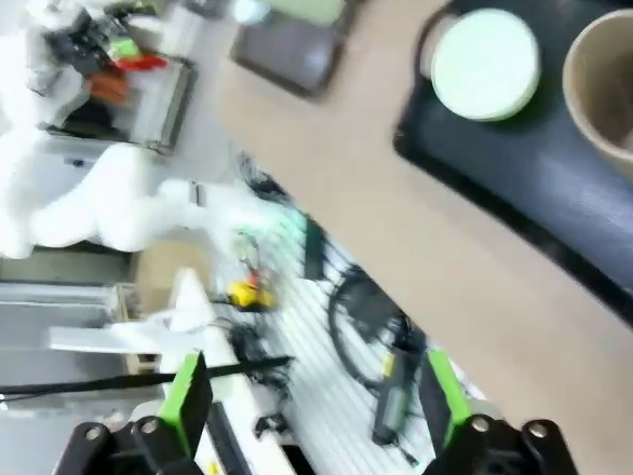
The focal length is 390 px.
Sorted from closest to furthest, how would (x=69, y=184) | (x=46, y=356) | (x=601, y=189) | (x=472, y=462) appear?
(x=472, y=462), (x=601, y=189), (x=46, y=356), (x=69, y=184)

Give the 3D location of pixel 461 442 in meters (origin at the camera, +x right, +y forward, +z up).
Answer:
(0.037, 0.084, -0.051)

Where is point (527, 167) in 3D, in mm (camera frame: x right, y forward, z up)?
(207, 342, 70)

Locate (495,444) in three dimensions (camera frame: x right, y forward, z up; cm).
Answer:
(4.7, 8.4, -5.3)

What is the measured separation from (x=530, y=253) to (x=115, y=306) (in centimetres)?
339.5

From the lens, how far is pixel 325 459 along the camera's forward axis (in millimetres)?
751

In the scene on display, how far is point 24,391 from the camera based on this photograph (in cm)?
43.9

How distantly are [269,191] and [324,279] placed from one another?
269mm

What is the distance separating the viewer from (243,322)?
3.119 feet

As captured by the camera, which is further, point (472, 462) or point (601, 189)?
point (601, 189)

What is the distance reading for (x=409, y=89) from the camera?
1.529 ft

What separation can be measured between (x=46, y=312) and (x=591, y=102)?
3875 millimetres

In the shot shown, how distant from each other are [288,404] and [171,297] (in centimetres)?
214.0

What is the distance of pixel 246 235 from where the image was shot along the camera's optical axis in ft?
3.131

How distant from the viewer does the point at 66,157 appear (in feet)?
11.159

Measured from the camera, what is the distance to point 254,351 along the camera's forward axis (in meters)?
0.931

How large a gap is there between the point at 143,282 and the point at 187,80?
221.7cm

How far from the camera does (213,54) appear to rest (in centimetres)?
325.6

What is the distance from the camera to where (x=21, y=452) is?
194.7cm

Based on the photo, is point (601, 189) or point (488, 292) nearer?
point (601, 189)

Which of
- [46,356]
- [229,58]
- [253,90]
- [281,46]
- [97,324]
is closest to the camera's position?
[281,46]

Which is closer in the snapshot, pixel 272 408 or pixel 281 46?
pixel 281 46

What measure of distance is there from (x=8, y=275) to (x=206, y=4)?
3690 mm
